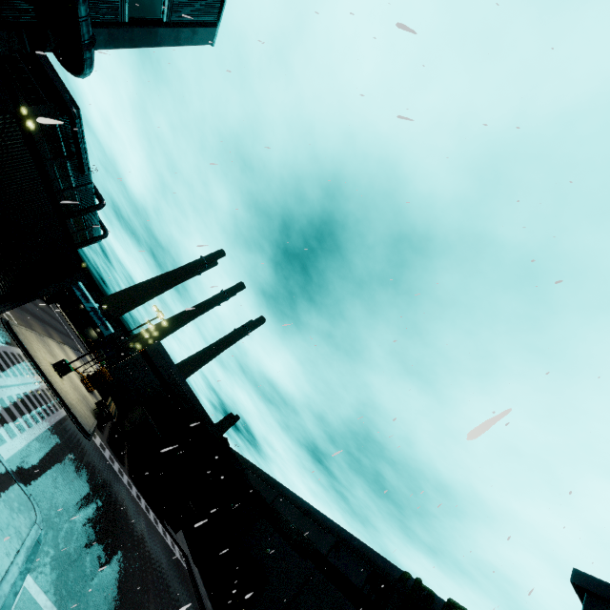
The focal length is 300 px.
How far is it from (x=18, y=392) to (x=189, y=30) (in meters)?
19.9

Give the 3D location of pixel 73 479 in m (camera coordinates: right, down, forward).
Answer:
(-12.02, 9.10, 15.87)

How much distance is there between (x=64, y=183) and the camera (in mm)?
44531

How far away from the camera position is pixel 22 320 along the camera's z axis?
1157 inches

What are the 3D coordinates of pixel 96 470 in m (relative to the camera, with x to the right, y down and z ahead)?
(-14.17, 11.25, 20.75)

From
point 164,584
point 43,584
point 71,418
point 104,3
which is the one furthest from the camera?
point 71,418

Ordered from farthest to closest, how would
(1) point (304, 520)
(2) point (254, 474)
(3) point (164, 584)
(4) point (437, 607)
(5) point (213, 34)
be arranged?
(2) point (254, 474)
(1) point (304, 520)
(3) point (164, 584)
(4) point (437, 607)
(5) point (213, 34)

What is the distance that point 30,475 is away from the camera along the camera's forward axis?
39.3 feet

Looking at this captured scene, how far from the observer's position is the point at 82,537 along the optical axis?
41.8 feet

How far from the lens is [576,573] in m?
15.4

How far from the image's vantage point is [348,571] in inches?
877

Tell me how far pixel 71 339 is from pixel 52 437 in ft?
193

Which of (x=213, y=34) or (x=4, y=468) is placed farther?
(x=213, y=34)

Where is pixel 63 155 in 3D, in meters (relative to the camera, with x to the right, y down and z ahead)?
(-31.14, -19.23, 39.31)

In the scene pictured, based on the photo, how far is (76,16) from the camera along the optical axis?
967 cm

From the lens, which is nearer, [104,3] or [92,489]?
[104,3]

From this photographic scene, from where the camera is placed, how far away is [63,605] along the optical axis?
8.95m

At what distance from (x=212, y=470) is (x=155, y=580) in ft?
56.9

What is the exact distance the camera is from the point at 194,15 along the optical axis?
13.1 m

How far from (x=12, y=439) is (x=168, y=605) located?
42.1 ft

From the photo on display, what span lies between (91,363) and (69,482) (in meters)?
64.9

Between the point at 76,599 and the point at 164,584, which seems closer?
the point at 76,599

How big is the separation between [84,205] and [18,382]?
46188mm
